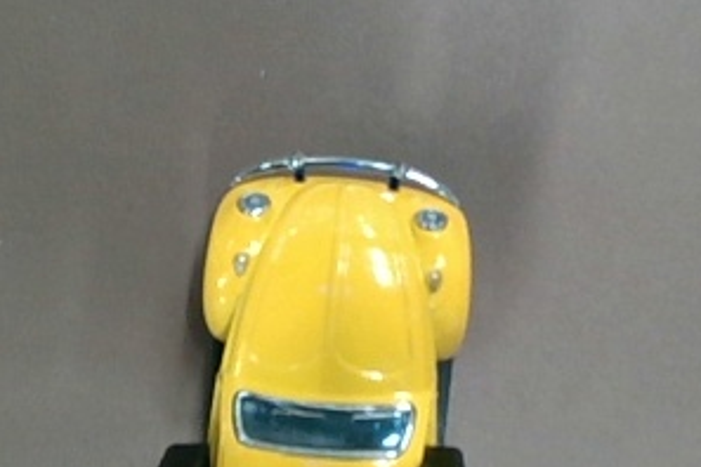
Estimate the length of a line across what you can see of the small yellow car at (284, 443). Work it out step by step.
Actual span ~ 3.3 cm
Edges: (210, 441), (422, 448)
Apparent span = sqrt((422 - 210)**2 + (448 - 441)**2) = 212 px
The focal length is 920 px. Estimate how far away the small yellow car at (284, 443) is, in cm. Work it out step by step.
Depth = focal length * actual span / apparent span = 920 * 3.3 / 212 = 14.3 cm
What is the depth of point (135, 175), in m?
0.177
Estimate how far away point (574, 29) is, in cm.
18.3
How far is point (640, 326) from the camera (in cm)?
18.6
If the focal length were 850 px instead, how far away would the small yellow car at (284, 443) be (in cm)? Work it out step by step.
Depth = focal length * actual span / apparent span = 850 * 3.3 / 212 = 13.2 cm
